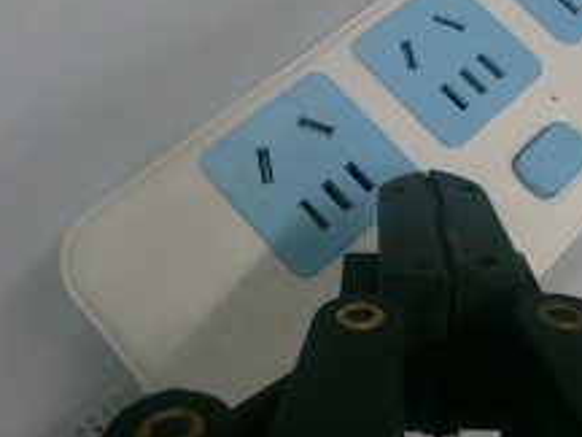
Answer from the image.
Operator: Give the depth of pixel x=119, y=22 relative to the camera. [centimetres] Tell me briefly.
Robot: The depth of pixel x=119, y=22 is 16.8 cm.
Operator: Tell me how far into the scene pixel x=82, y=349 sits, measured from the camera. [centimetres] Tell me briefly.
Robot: Pixel x=82, y=349 is at a depth of 14.3 cm.
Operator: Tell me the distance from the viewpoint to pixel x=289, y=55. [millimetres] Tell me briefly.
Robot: The distance between the lens and pixel x=289, y=55 is 165 mm.
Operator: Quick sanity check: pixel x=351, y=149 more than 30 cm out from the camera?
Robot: No.
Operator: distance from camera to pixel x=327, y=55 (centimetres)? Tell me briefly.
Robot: Pixel x=327, y=55 appears at a camera distance of 13.1 cm.
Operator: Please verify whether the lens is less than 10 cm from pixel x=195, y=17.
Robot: No.
